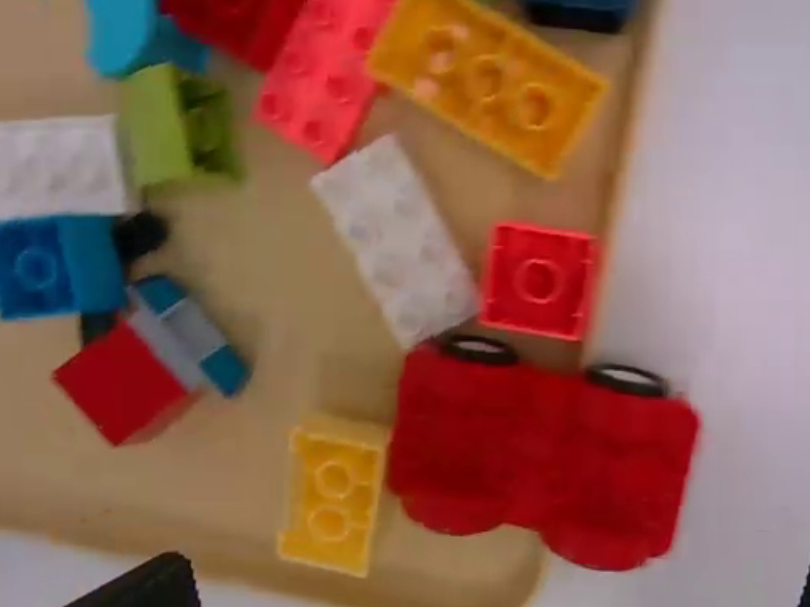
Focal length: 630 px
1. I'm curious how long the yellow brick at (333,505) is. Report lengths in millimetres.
about 52 mm
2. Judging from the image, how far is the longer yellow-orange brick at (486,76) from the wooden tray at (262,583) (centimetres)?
about 19.7 cm
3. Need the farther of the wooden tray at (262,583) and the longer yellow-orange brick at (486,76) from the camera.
the wooden tray
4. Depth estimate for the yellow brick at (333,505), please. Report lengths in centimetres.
about 21.2 cm
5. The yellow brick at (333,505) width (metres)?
about 0.032 m
